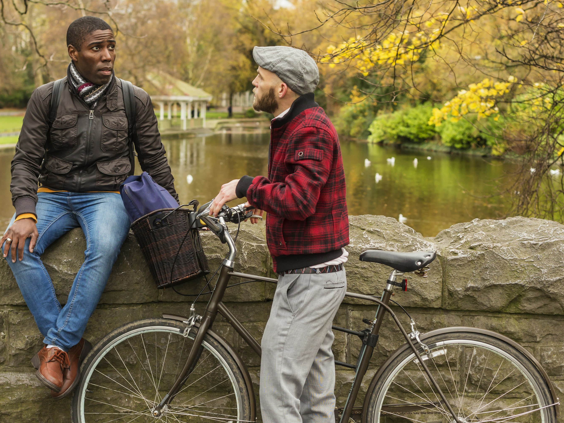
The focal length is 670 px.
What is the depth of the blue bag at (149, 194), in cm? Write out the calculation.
Opposite edges: (129, 219), (177, 202)
True span ≈ 21.8 cm
Span in pixels = √((177 - 129)² + (219 - 202)²) = 51 px
Depth = focal length × true span / span in pixels = 670 × 21.8 / 51 = 286.4 cm
